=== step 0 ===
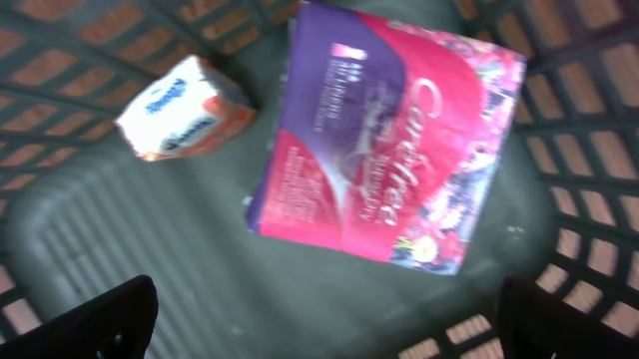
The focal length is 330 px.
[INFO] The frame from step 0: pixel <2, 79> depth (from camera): 13 centimetres
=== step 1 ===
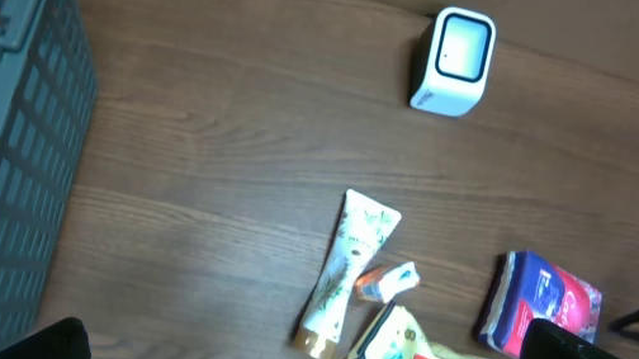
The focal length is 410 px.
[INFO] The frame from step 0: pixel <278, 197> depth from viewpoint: 18 centimetres
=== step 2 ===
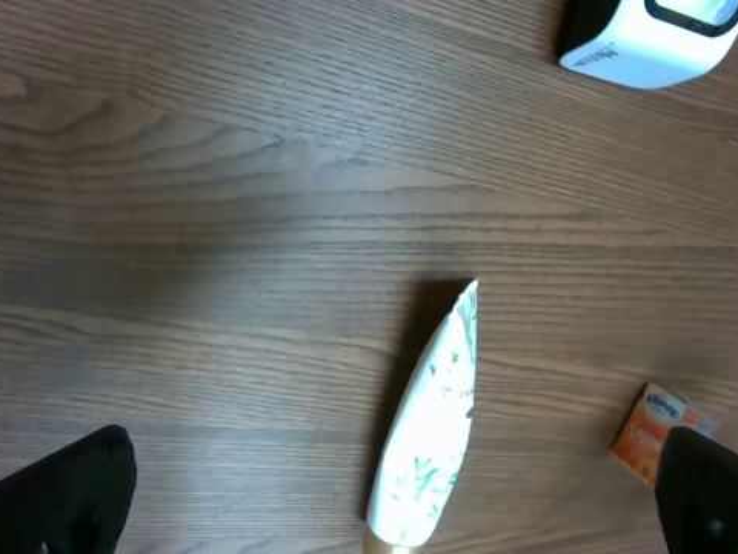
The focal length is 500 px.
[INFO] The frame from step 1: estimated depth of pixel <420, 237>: 57 centimetres
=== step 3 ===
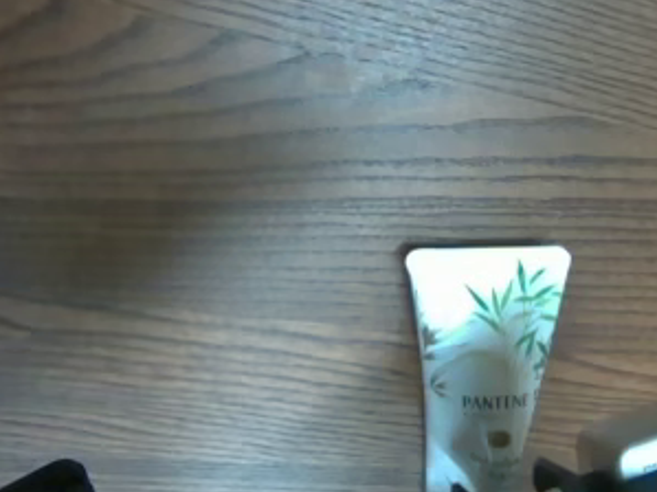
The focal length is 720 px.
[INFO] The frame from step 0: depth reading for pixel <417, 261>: 18 centimetres
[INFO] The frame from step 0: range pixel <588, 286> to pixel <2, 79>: 31 centimetres
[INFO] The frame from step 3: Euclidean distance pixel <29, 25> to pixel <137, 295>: 11 centimetres
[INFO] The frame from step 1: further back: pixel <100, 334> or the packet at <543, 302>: The packet at <543, 302>
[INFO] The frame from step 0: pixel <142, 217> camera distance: 24 centimetres
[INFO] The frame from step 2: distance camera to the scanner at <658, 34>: 28 centimetres
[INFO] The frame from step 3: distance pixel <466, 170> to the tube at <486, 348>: 9 centimetres
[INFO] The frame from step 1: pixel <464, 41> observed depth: 57 centimetres
